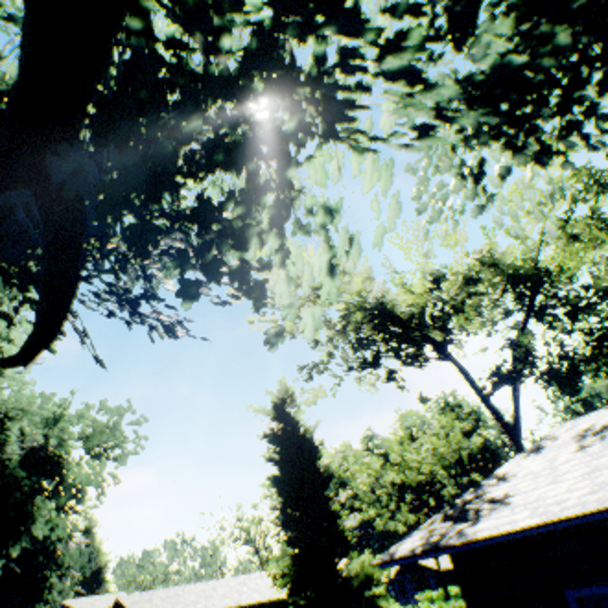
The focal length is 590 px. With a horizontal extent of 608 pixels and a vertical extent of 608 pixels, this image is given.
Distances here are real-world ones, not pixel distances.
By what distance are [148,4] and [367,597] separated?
42.5 m

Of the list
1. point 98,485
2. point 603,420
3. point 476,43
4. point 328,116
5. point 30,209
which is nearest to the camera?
point 476,43

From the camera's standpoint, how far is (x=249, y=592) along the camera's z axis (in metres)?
44.1

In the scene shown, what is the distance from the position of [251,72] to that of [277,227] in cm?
210

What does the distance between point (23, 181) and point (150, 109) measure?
158 centimetres

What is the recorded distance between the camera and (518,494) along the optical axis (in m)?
10.6

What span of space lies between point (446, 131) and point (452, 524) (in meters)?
6.90

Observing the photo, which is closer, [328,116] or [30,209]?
[328,116]

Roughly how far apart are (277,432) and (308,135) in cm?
3978

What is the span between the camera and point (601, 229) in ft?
86.2

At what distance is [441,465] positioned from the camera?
72.6 metres

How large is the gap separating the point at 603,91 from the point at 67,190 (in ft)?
19.4

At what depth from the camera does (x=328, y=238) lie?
9.96m

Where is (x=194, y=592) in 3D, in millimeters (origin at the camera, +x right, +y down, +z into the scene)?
(-8660, 22325, 43893)

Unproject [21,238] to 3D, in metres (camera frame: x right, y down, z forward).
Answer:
(-5.12, -1.21, 9.93)

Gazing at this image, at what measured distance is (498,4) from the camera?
24.5ft

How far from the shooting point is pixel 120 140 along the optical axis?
6.48 m

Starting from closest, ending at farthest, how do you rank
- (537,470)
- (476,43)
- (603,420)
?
(476,43)
(537,470)
(603,420)

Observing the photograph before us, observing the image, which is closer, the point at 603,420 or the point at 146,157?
the point at 146,157

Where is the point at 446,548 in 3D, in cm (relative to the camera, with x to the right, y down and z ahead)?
(215, 387, 975)

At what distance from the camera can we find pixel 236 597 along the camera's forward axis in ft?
140

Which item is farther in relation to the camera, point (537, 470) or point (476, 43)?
point (537, 470)

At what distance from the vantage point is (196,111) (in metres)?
6.85
